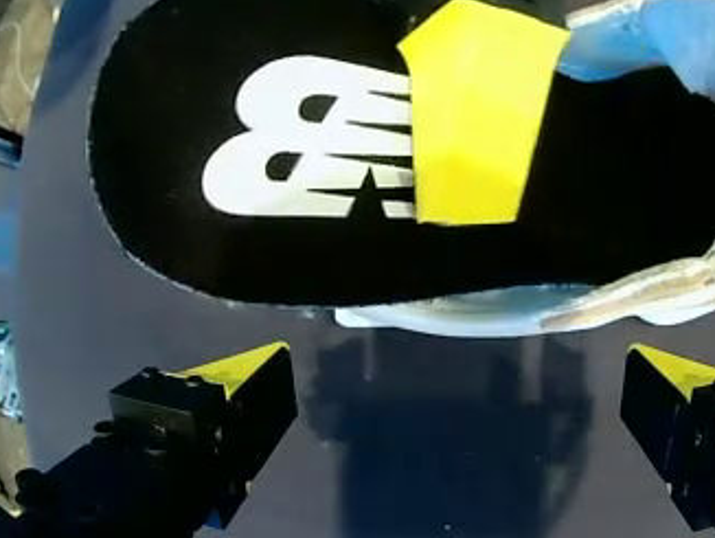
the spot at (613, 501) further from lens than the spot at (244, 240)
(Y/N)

Y.

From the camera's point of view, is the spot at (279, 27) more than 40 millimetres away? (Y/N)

Y.

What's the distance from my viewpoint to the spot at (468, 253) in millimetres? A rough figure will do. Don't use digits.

Ninety millimetres.

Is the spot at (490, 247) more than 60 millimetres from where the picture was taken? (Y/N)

Y.

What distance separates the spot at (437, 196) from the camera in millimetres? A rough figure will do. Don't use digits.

Eighty-one millimetres.

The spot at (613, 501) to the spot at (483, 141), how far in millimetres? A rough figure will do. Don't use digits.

Two hundred seventeen millimetres.

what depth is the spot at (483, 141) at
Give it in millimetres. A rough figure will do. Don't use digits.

Seventy-six millimetres.

